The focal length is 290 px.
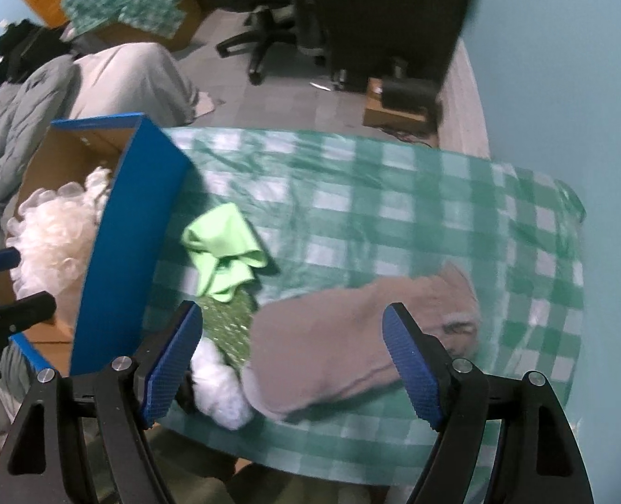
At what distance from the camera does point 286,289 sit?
28.9 cm

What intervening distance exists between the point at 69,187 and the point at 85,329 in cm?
23.6

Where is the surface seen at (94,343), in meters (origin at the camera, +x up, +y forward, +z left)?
(-0.095, 0.215, 0.210)

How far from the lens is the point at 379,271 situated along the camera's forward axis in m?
0.282

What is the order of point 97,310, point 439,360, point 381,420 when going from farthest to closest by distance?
point 381,420 > point 97,310 > point 439,360

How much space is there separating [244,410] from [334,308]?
0.435 feet

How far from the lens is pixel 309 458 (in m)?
0.251

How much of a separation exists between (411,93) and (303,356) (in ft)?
3.215

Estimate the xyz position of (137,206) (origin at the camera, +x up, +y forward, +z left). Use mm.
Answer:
(44, 254, 176)

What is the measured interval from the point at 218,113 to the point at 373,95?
0.694m

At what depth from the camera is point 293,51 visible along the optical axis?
118.4 cm

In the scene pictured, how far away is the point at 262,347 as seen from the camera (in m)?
0.243

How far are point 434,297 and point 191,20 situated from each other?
200.2 centimetres

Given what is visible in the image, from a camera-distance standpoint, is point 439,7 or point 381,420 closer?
point 381,420

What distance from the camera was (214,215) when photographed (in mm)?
277

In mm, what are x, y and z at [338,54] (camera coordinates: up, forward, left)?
(730, 886, -117)

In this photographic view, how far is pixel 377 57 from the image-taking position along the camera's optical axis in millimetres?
863

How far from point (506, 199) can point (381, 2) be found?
75.6 centimetres

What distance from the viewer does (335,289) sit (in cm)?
26.1

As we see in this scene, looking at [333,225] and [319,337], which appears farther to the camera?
[333,225]

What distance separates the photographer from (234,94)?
116.8 centimetres

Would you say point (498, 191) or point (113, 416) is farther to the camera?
point (498, 191)

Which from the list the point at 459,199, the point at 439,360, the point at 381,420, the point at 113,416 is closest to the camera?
the point at 113,416
